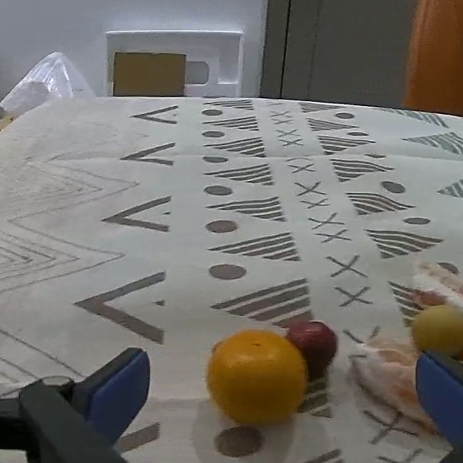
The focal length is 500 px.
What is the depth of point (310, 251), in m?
0.282
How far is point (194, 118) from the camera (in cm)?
44.2
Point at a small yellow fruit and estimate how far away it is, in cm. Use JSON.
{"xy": [441, 327], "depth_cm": 22.5}
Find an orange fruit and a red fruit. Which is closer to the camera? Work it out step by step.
Orange fruit: at (257, 375), depth ≈ 17.9 cm
Red fruit: at (314, 339), depth ≈ 20.9 cm
Comparison: 17.9 < 20.9
Answer: orange fruit
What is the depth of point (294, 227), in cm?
30.4
